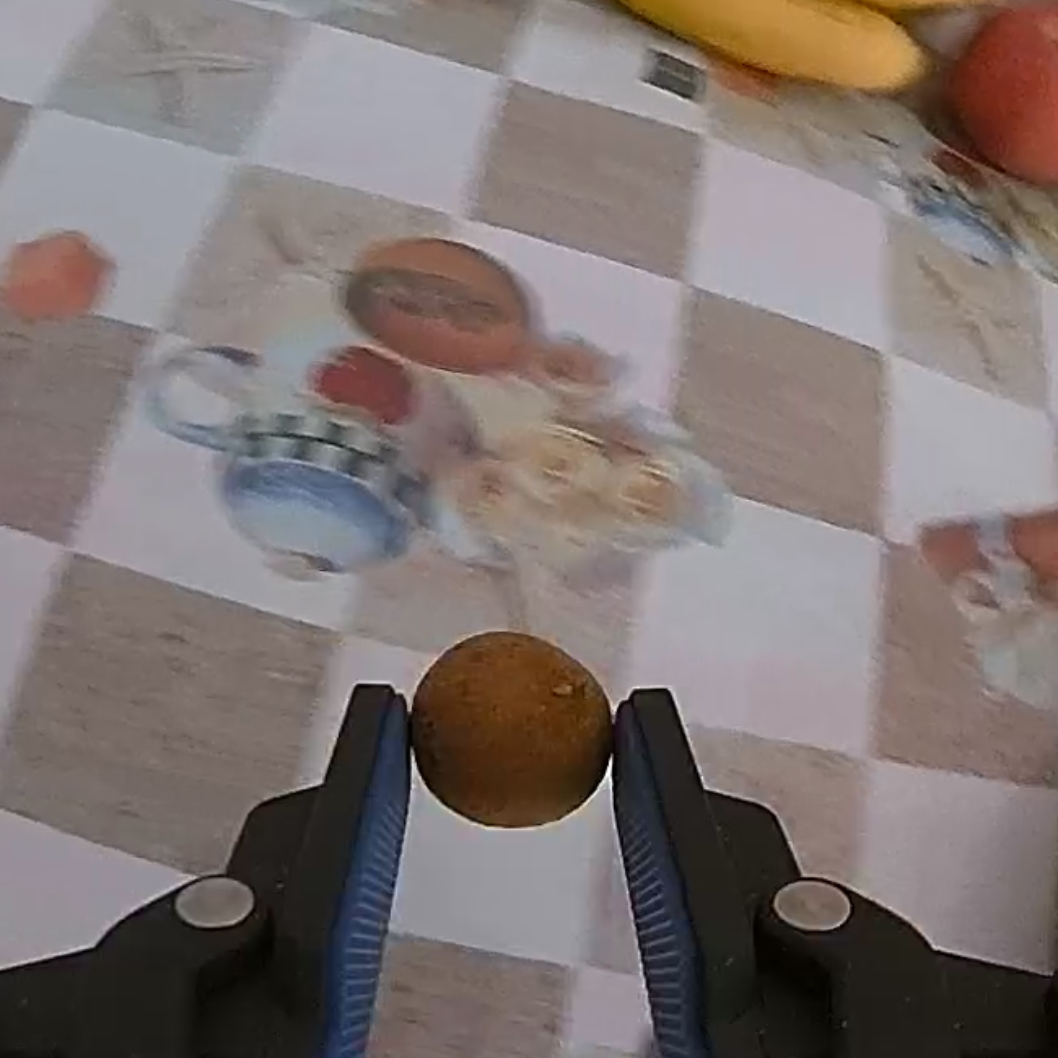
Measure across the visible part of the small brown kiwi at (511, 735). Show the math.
True span ≈ 2.4 cm
Edge pixels: (511, 632), (511, 826)
Span in pixels = 826 - 632 = 194 px
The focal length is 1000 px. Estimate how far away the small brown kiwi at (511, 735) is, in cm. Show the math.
Distance = focal length * true span / span in pixels = 1000 * 2.4 / 194 = 12.4 cm
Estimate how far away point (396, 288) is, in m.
0.265
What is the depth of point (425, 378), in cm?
25.6
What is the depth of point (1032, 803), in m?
0.234
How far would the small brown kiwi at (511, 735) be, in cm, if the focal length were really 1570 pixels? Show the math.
Distance = focal length * true span / span in pixels = 1570 * 2.4 / 194 = 19.4 cm
